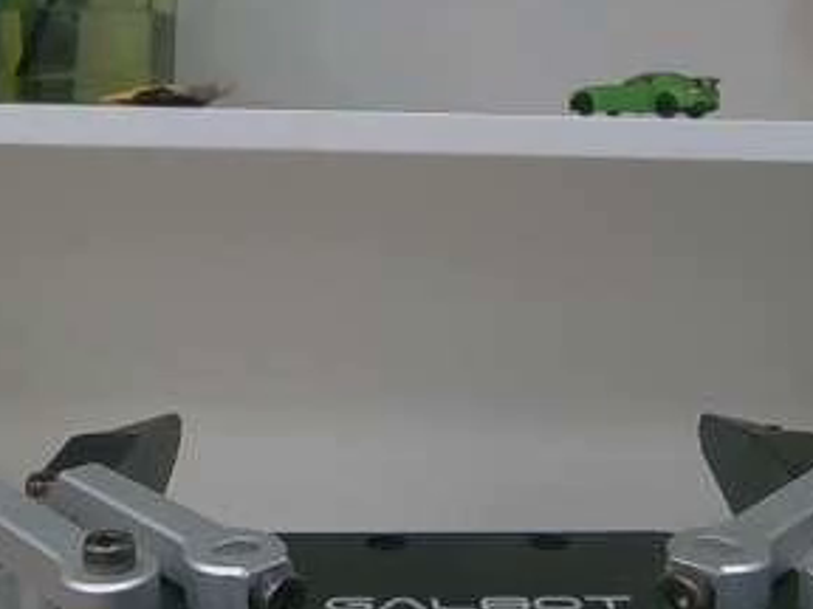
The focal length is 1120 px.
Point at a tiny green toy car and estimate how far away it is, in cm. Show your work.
Pixel: (653, 94)
Endpoints: (574, 94), (718, 94)
Span in the image = 718 - 574 = 144 px
Actual span ≈ 7.7 cm
Distance = focal length × actual span / span in the image = 1120 × 7.7 / 144 = 59.9 cm
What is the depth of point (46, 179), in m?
0.748
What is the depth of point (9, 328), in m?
0.755
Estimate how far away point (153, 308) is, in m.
0.752
